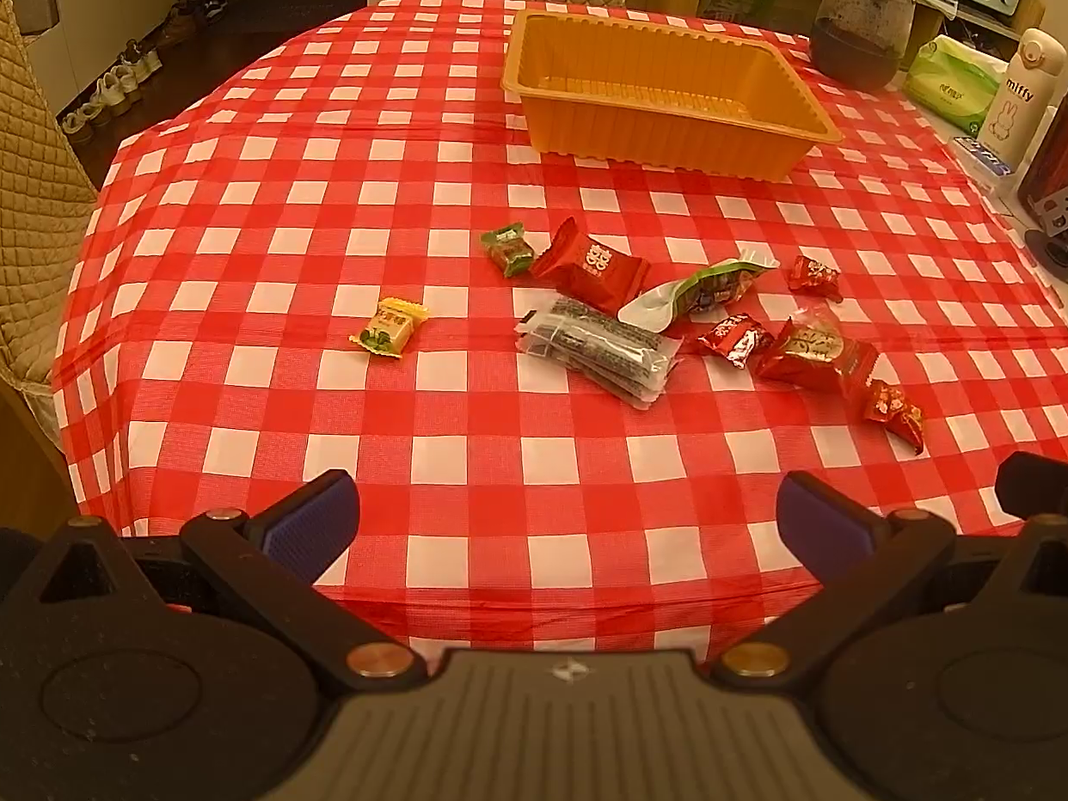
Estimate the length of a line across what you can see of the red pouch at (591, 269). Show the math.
Physical size: about 6.1 cm
Opposite edges: (550, 245), (634, 295)
Size in pixels = sqrt((634 - 550)^2 + (295 - 245)^2) = 98 px
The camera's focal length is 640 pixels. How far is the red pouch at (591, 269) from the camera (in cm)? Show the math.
Depth = focal length * physical size / size in pixels = 640 * 6.1 / 98 = 39.8 cm
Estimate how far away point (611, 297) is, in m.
0.39
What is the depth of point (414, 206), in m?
0.45
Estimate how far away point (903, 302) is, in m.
0.44
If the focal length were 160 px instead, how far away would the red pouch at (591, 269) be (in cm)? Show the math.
Depth = focal length * physical size / size in pixels = 160 * 6.1 / 98 = 10.0 cm
